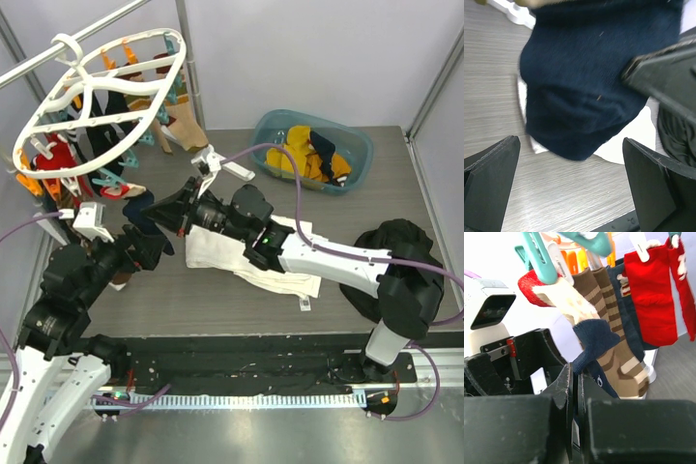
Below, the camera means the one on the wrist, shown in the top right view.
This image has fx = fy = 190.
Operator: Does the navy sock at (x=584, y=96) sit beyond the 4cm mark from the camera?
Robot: Yes
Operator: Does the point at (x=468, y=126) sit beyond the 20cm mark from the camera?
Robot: Yes
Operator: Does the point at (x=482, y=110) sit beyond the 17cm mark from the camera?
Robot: Yes
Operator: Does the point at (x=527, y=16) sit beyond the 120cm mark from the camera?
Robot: No
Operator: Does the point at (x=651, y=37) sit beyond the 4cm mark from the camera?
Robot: Yes
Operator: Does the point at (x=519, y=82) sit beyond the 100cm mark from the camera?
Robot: No
